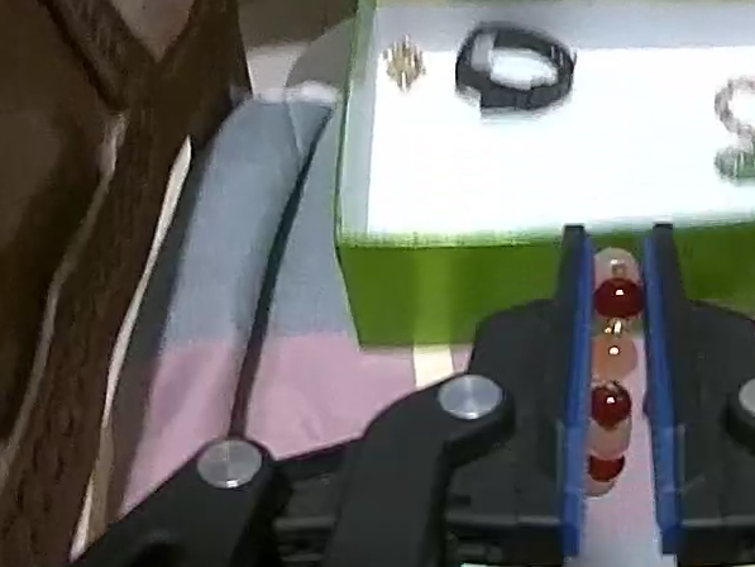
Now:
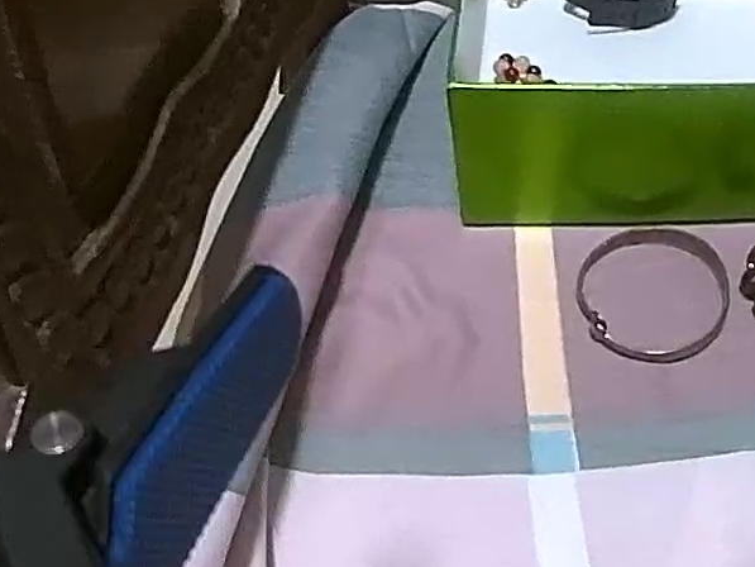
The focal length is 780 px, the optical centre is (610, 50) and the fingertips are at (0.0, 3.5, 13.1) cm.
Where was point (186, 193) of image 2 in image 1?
[82, 373]
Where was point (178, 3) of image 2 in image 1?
[45, 156]
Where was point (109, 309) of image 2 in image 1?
[29, 518]
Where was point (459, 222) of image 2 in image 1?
[356, 347]
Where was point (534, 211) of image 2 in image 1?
[431, 332]
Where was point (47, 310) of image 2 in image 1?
out of view
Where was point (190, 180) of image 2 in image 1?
[84, 359]
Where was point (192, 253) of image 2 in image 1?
[99, 424]
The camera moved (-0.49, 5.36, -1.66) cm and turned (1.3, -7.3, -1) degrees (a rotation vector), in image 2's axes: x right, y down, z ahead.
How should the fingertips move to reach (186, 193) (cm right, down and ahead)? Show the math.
Same point in image 1: (82, 373)
Lens distortion: too large to triangulate
Depth by eye: about 21.0 cm
Right of the camera: about -13.0 cm
Down from the camera: about 4.3 cm
From the fingertips = (right, down, depth) - fingertips = (-13.0, 4.3, 21.0) - (0.0, 3.5, 13.1) = (-13.0, 0.8, 7.9) cm
Between the fingers? no
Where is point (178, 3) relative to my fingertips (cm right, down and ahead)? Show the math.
Same point in image 1: (45, 156)
Lens distortion: too large to triangulate
Depth by eye: about 22.2 cm
Right of the camera: about -13.8 cm
Down from the camera: about -1.5 cm
From the fingertips = (right, down, depth) - fingertips = (-13.8, -1.5, 22.2) - (0.0, 3.5, 13.1) = (-13.8, -5.0, 9.1) cm
Between the fingers? no
